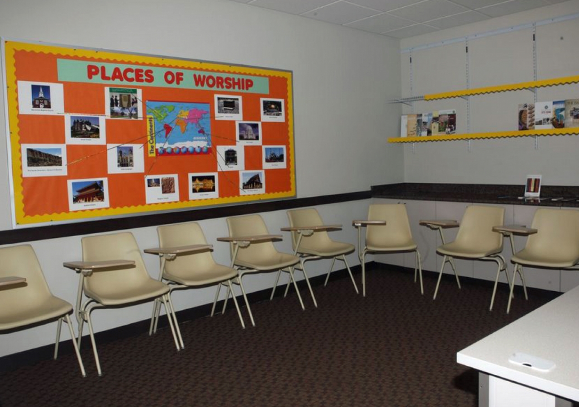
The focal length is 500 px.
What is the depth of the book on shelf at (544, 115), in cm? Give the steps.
Edge pixels: (544, 101), (543, 129)
Physical span ≈ 29.9 cm
Span in pixels = √((544 − 543)² + (129 − 101)²) = 28 px
Depth = focal length × physical span ÷ span in pixels = 500 × 29.9 ÷ 28 = 533.9 cm
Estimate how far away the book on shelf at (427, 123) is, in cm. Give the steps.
Edge pixels: (426, 112), (426, 136)
Physical span ≈ 30.2 cm
Span in pixels = 136 − 112 = 24 px
Depth = focal length × physical span ÷ span in pixels = 500 × 30.2 ÷ 24 = 629.2 cm
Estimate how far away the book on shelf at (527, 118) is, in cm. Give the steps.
Edge pixels: (526, 103), (526, 130)
Physical span ≈ 30.1 cm
Span in pixels = 130 − 103 = 27 px
Depth = focal length × physical span ÷ span in pixels = 500 × 30.1 ÷ 27 = 557.4 cm
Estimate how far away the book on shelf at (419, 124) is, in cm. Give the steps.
Edge pixels: (419, 113), (419, 136)
Physical span ≈ 30.0 cm
Span in pixels = 136 − 113 = 23 px
Depth = focal length × physical span ÷ span in pixels = 500 × 30.0 ÷ 23 = 652.2 cm
